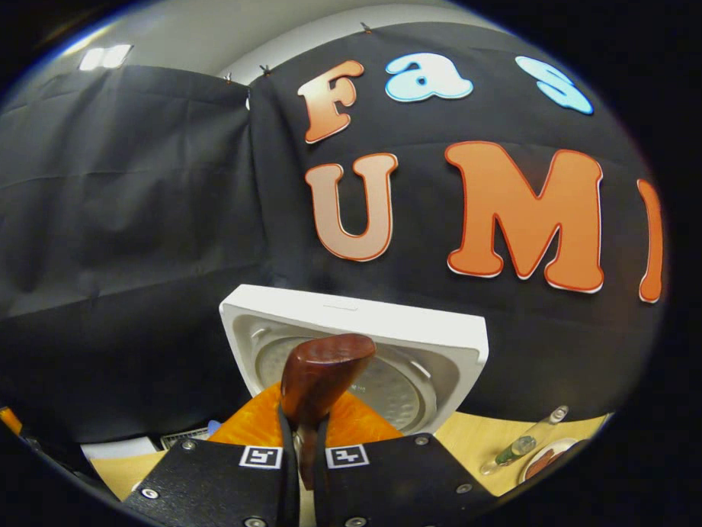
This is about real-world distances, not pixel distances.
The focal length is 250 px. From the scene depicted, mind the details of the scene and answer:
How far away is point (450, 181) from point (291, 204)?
0.556m

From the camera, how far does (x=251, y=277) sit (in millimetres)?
834

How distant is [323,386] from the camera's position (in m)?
0.079

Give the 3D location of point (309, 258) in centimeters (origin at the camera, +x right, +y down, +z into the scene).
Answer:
(-14.0, -2.1, 82.2)

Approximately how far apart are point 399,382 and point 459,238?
43.0 centimetres

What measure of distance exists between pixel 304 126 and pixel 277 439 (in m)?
0.885

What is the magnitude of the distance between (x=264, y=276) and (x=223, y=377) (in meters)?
0.460

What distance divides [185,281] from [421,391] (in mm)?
719

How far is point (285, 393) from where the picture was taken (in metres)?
0.087

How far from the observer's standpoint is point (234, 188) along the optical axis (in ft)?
2.759

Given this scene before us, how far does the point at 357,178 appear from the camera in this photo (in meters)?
0.630

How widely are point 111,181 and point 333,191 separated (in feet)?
2.304

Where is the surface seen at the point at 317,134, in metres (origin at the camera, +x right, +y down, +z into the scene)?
(-0.083, -0.456, 0.658)

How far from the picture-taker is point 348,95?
1.881 feet

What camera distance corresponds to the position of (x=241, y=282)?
2.591 ft

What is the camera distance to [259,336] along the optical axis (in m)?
0.197

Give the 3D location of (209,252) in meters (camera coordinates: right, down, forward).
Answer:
(-0.464, -0.044, 0.706)

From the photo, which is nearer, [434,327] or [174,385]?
[434,327]

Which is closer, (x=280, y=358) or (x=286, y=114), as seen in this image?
(x=280, y=358)

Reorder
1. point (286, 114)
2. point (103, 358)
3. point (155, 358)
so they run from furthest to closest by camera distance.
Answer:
point (286, 114) → point (155, 358) → point (103, 358)

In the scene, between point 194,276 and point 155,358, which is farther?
point 194,276

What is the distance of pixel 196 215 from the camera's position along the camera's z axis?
2.249ft

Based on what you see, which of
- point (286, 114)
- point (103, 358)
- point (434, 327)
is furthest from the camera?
point (286, 114)
